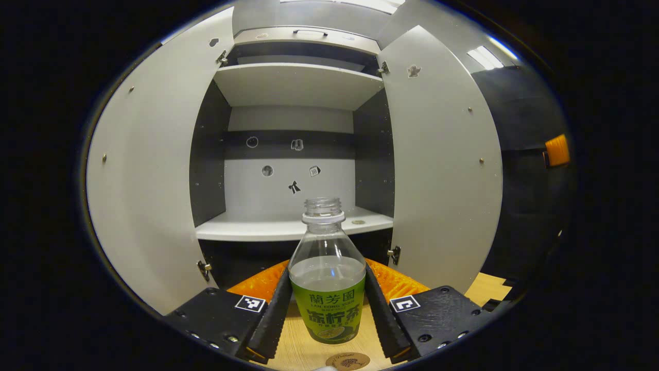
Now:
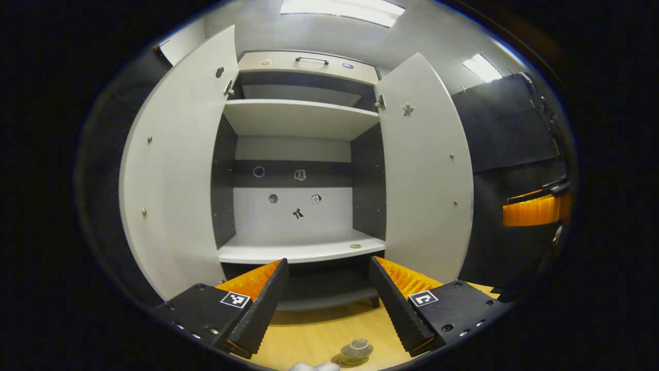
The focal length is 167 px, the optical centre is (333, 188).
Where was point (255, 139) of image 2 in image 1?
[250, 110]
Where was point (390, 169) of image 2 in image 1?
[397, 133]
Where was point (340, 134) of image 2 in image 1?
[341, 103]
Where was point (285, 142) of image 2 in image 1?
[282, 112]
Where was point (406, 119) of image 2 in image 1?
[413, 80]
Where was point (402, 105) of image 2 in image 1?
[408, 68]
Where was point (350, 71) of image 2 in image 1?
[351, 42]
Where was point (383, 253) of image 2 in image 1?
[390, 232]
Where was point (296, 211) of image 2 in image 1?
[293, 184]
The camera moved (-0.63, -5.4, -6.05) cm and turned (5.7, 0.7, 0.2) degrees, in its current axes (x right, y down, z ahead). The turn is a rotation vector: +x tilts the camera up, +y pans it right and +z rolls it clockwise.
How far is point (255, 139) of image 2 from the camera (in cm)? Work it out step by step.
In image 1: (250, 110)
Lens distortion: too large to triangulate
Depth ~ 56.9 cm
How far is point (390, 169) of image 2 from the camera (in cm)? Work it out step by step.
In image 1: (397, 133)
Lens distortion: too large to triangulate
Depth ~ 43.3 cm
